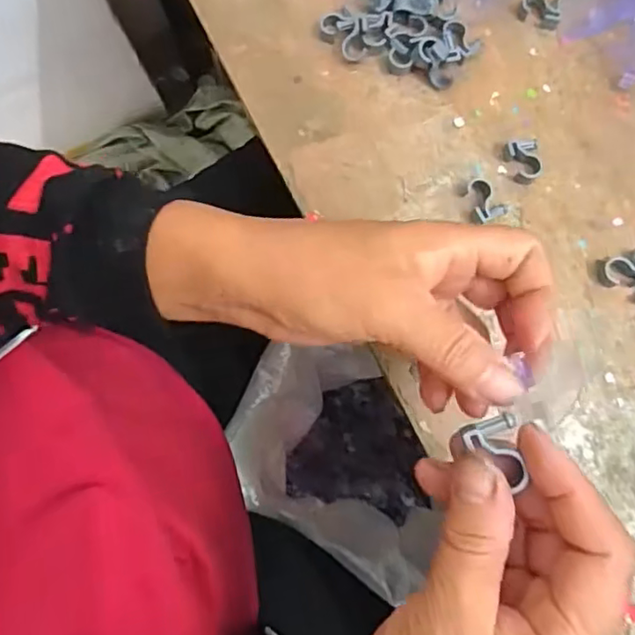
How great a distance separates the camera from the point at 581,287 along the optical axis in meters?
0.324

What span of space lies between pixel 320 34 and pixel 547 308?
223 millimetres

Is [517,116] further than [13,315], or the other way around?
[517,116]

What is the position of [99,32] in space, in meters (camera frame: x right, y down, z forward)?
(-0.302, -0.395, 0.763)

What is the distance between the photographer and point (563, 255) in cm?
32.8

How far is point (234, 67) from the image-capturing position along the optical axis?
344 millimetres

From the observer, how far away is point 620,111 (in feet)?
1.116

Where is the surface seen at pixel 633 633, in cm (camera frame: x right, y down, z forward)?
(14.9, 14.8, 29.6)

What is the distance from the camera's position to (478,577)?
198mm

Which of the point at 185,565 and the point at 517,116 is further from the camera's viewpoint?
the point at 517,116

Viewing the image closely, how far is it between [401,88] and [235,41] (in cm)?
10.7

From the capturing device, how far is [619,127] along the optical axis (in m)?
0.339

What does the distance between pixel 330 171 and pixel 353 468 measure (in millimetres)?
602

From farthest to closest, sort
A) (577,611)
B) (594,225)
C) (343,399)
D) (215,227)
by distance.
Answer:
(343,399), (594,225), (215,227), (577,611)

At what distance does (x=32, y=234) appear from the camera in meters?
0.254

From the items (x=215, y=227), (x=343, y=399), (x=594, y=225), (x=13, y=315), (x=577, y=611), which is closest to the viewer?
(x=577, y=611)

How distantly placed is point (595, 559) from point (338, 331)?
0.109 metres

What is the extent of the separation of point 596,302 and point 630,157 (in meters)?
0.090

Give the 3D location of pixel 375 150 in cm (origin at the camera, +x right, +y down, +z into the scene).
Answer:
(3.4, -9.9, 33.6)

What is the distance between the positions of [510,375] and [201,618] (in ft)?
0.644

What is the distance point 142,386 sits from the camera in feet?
1.206

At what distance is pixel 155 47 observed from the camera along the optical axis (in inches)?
40.51

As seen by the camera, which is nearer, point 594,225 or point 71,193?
point 71,193
